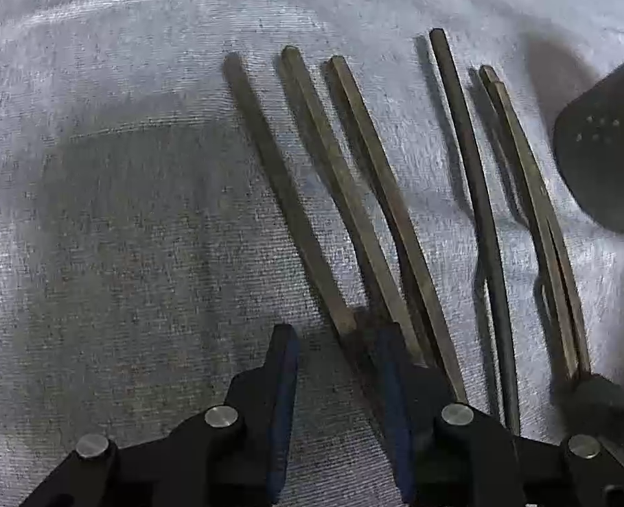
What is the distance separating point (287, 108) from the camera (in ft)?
0.49

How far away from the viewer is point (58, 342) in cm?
11.2

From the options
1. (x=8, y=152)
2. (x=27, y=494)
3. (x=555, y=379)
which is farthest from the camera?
(x=555, y=379)

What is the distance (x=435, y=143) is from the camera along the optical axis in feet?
0.53

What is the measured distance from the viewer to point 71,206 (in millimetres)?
124

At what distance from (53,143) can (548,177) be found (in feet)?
0.68

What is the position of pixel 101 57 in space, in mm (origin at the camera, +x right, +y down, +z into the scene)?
(-84, -76, 139)

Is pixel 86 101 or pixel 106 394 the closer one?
pixel 106 394

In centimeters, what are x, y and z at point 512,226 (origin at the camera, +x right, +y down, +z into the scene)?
(8.2, -1.1, 16.0)

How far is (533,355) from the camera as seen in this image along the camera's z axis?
148 millimetres

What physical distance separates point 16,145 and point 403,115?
0.497ft

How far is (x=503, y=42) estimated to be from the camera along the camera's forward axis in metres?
0.19

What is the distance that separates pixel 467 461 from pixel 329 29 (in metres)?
0.17

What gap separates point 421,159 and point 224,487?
0.439 ft

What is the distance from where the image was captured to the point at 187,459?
6.9 centimetres

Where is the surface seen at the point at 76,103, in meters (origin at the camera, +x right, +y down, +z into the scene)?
(-0.088, -0.054, 0.132)

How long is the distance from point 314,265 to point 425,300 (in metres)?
0.04

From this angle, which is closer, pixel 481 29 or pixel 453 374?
pixel 453 374

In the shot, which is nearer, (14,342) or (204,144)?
(14,342)

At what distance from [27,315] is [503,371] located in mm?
163

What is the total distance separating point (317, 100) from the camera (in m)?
0.15

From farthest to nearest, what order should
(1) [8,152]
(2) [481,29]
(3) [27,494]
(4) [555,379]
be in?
(2) [481,29] → (4) [555,379] → (1) [8,152] → (3) [27,494]

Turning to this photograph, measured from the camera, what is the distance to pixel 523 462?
0.219 feet
